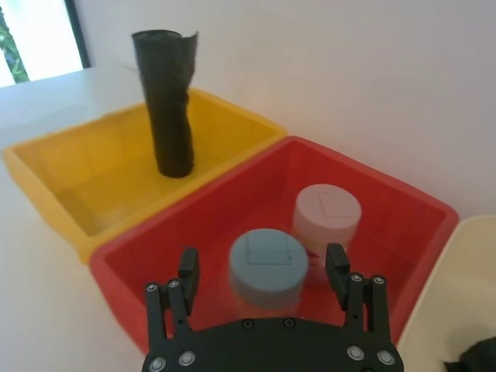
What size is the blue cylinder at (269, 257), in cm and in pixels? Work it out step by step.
Physical size ≈ 5.1 cm
Opposite edges: (255, 308), (277, 230)
Size in the image = √((277 − 255)² + (308 − 230)²) = 81 px
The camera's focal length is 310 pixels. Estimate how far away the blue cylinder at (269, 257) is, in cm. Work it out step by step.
Distance from the camera = focal length × physical size / size in the image = 310 × 5.1 / 81 = 19.5 cm
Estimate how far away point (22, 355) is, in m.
0.235
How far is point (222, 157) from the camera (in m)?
0.428
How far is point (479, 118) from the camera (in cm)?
28.2
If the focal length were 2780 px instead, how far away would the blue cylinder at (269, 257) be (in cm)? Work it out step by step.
Distance from the camera = focal length × physical size / size in the image = 2780 × 5.1 / 81 = 175.0 cm
